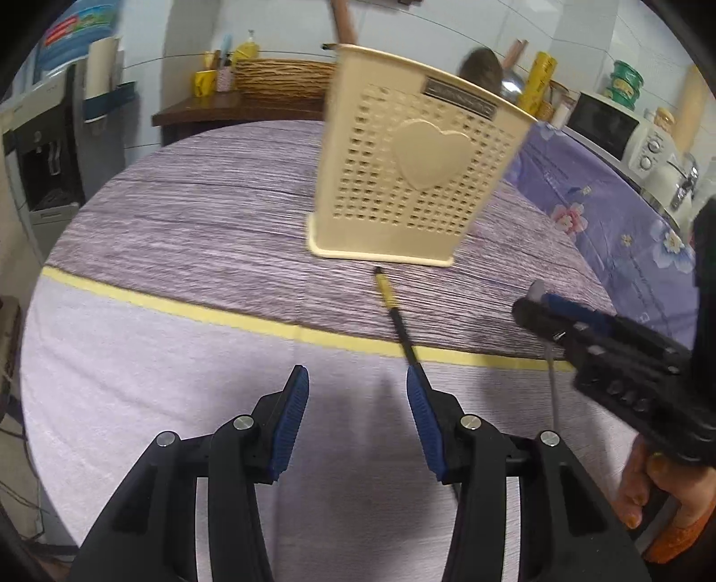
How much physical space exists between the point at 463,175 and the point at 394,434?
17.2 cm

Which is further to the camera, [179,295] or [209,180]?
[209,180]

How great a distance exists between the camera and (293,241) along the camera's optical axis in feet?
0.705

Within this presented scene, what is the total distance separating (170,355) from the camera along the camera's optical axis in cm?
12.9

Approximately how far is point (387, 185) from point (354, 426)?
0.150 metres

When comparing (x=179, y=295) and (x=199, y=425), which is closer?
(x=199, y=425)

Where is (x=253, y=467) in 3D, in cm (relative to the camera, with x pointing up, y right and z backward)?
(-4.7, -3.0, -6.3)

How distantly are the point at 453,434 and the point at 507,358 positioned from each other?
0.140 meters

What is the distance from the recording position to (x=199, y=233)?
197 mm

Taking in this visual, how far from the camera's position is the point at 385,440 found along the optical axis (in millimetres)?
131

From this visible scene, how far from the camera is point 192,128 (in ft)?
1.842

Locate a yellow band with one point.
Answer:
(188, 308)

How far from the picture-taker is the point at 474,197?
0.610 feet

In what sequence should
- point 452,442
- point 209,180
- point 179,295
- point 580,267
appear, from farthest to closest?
point 580,267
point 209,180
point 179,295
point 452,442

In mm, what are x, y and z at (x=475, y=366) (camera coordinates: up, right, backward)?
(-46, 81, -175)

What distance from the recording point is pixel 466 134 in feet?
0.467

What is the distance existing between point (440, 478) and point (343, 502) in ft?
0.222

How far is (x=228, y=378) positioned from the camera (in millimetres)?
132
